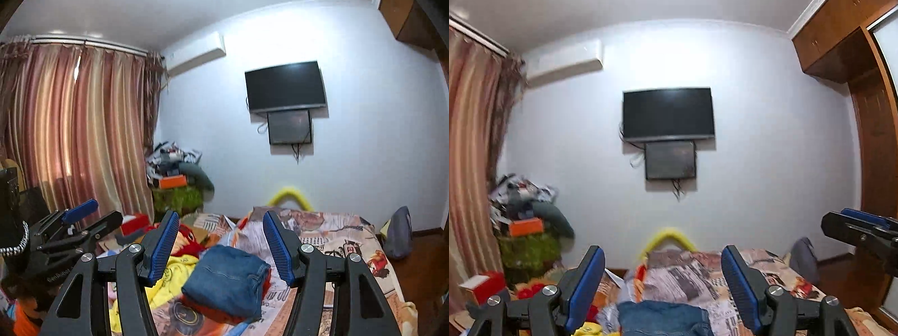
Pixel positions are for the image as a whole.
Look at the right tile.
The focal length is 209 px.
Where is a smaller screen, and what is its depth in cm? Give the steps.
Location: (671, 160)
Edge pixels: (644, 161), (696, 161)
Apparent size = 696 − 644 = 52 px
Actual size ≈ 39.4 cm
Distance = focal length × actual size / apparent size = 209 × 39.4 / 52 = 158.4 cm
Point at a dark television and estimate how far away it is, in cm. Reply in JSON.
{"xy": [668, 112], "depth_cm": 154.5}
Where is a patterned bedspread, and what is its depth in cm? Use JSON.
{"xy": [730, 333], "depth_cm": 47.6}
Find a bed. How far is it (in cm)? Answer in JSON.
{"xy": [775, 275], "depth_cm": 76.6}
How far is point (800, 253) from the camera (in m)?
1.475
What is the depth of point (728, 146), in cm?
160.7
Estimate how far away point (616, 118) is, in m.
1.639
